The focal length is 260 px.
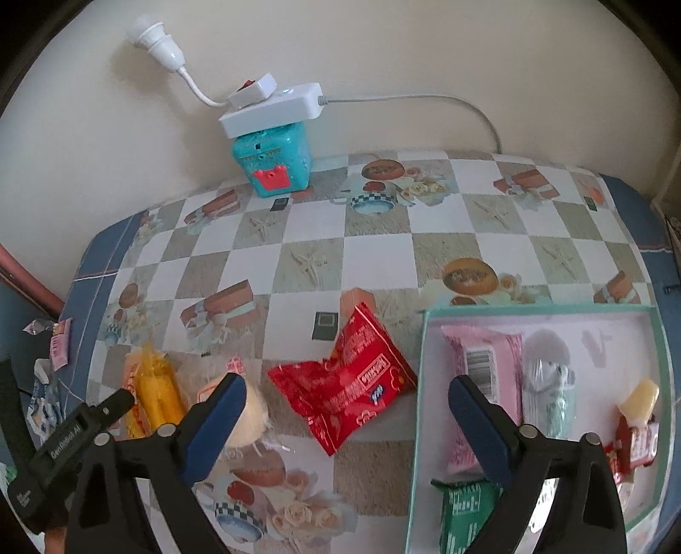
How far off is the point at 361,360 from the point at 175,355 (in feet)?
0.660

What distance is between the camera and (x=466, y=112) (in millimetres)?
249

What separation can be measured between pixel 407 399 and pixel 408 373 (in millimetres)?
21

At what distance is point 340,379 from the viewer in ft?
0.503

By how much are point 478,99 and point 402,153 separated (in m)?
0.135

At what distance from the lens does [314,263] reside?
25.0cm

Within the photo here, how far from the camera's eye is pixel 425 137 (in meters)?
0.293

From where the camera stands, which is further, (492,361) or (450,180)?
(450,180)

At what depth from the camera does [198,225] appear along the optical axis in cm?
31.8

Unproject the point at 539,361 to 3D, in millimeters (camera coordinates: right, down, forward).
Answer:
(120, 38, 126)

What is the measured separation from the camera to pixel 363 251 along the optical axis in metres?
0.247

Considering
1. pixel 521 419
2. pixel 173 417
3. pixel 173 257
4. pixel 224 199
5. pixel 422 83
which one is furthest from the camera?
pixel 224 199

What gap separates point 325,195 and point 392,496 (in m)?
0.310

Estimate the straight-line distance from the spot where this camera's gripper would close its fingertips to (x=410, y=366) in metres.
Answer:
0.081

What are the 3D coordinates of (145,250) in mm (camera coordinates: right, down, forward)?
(-319, -80, 324)

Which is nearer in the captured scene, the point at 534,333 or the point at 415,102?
the point at 534,333

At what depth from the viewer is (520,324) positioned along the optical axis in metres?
0.182

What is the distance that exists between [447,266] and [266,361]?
181mm

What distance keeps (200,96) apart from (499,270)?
37.9cm

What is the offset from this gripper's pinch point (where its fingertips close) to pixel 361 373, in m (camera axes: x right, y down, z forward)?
(0.010, 0.009, 0.030)

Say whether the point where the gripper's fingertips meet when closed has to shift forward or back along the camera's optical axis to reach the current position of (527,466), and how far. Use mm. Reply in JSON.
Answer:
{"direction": "back", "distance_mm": 81}

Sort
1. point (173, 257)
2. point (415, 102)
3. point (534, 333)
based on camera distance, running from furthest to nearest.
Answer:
1. point (173, 257)
2. point (415, 102)
3. point (534, 333)

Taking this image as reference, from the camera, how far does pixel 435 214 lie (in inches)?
10.04

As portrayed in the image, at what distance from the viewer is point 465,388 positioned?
0.090m

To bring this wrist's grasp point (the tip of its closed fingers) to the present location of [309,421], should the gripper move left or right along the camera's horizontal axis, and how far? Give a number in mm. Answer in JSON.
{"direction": "left", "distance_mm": 25}

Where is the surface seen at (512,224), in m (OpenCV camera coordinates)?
(0.183, -0.083, 0.235)

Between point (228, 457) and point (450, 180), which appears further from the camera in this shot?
point (450, 180)
